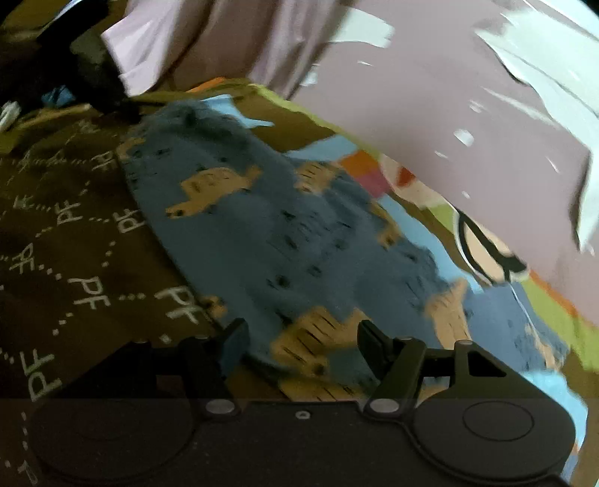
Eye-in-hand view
<question>Estimate the depth separation of the surface at (495, 110) relative to the surface at (376, 293). Use a full sentence.</question>
<answer>Taking the surface at (376, 293) as the reference, the surface at (495, 110) is farther away by 10.8 cm.</answer>
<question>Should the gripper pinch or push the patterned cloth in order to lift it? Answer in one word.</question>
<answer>Pinch</answer>
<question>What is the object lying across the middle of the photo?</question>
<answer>It is a crumpled piece of blue-grey cloth with tan animal shapes printed on it.</answer>
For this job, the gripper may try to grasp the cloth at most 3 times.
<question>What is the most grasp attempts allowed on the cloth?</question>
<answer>At most 3 grasp attempts are allowed.</answer>
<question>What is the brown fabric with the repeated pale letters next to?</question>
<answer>It is next to the blue-grey cloth with the animal print.</answer>
<question>Range to the pale wall at (430, 112)? Use a full sentence.</question>
<answer>Measured from the camera, the pale wall at (430, 112) is 38.5 cm away.</answer>
